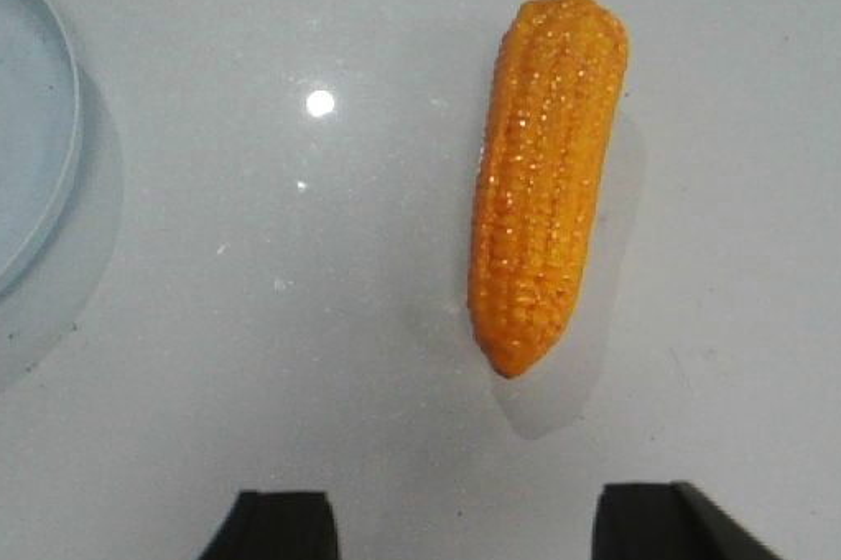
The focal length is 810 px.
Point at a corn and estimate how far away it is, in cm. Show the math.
Position in the image: (565, 46)
Opposite edges: (479, 171), (596, 196)
Span in pixels = √((596 - 479)² + (196 - 171)²) = 120 px
Physical span ≈ 4.0 cm
Depth = focal length · physical span / span in pixels = 810 · 4.0 / 120 = 27.0 cm
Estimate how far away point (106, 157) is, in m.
0.323
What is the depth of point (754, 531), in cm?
27.4
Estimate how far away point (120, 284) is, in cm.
30.8
